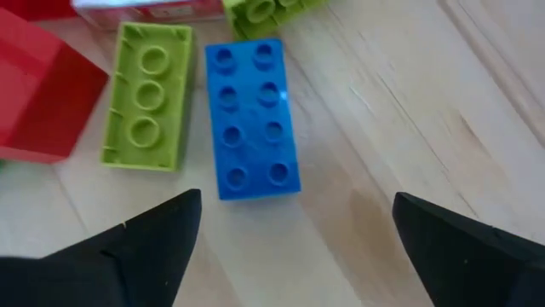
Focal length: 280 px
Could you tell me the width of the blue brick seen at (252,131)? [cm]
Answer:
3.0 centimetres
Longest side of the blue brick seen at (252,131) — how long?
(A) 10.9 centimetres (B) 6.2 centimetres
Answer:
(B) 6.2 centimetres
